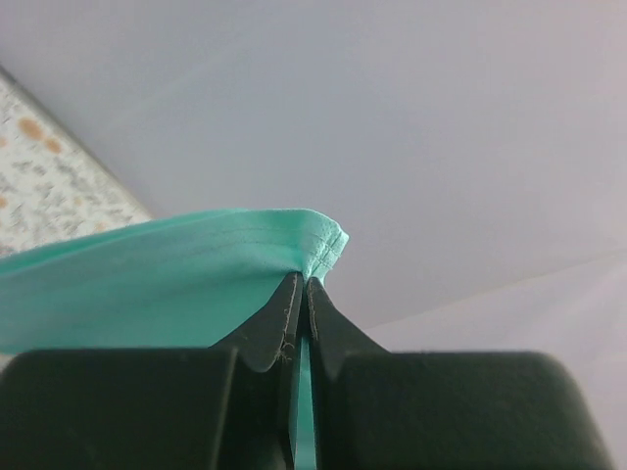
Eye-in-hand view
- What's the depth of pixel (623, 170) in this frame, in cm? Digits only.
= 76.2
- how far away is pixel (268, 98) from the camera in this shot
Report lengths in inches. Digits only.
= 26.9
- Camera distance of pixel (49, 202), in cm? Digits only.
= 62.0
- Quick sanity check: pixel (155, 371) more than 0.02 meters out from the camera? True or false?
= true
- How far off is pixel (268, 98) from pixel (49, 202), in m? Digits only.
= 0.405
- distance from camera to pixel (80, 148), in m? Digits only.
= 0.724
